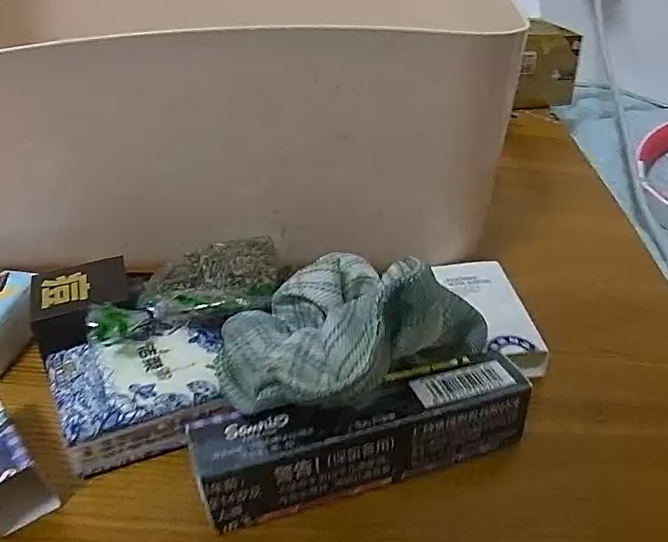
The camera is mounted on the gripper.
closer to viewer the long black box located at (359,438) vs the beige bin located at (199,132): the long black box
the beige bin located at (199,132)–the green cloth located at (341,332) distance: 106mm
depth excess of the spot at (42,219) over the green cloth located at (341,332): 82mm
